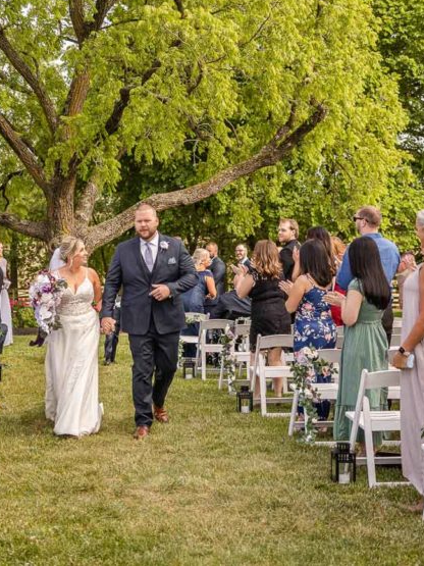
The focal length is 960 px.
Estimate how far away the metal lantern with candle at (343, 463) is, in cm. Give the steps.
Endpoints: (343, 442), (343, 484)
Physical span ≈ 36.1 cm
Span in the image = 484 - 442 = 42 px
Depth = focal length · physical span / span in the image = 960 · 36.1 / 42 = 825.1 cm
